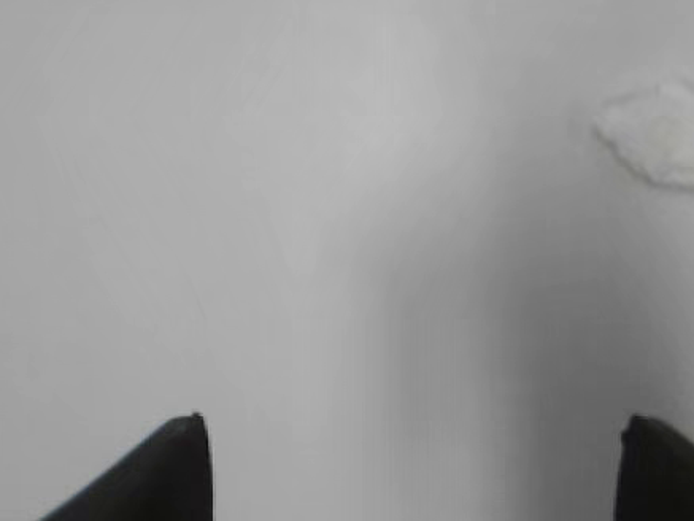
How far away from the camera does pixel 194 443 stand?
111 mm

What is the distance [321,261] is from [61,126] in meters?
0.12

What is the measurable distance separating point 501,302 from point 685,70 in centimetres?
10.7

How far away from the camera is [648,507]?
0.335 ft

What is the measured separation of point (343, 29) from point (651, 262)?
5.66 inches

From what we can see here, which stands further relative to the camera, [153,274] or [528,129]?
[153,274]

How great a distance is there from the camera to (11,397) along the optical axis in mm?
336

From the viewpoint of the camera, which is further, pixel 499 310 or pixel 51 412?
pixel 51 412

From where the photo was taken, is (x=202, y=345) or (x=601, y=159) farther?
(x=202, y=345)

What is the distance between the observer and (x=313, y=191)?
0.993ft

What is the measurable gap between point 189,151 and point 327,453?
13.2 cm

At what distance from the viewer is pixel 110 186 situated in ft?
1.04

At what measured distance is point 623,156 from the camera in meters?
0.28

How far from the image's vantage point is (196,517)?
113mm

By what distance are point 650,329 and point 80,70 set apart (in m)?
0.24

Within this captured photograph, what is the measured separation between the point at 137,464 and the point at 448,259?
20.8 centimetres

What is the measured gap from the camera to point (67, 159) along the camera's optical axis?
317mm

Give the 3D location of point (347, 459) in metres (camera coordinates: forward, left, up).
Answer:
(0.315, 0.000, -0.081)

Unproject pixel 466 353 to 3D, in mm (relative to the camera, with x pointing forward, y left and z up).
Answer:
(301, -47, -36)

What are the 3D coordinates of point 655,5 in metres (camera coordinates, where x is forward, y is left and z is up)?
(0.273, -0.109, 0.090)

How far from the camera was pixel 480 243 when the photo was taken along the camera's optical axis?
0.29 meters
